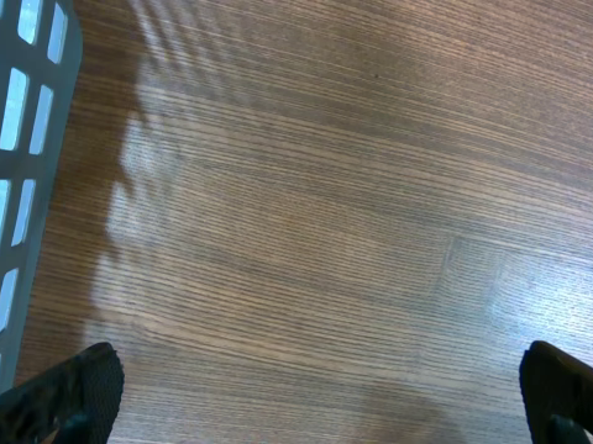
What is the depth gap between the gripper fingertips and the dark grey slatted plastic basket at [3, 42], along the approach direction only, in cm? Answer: Along the gripper's pointing direction, the dark grey slatted plastic basket at [3, 42] lies ahead of the fingertips by 7 cm.
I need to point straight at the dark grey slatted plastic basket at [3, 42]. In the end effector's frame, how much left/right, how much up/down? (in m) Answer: The sideways and vertical offset from the gripper's axis to the dark grey slatted plastic basket at [3, 42] is 0.11 m left and 0.07 m up.
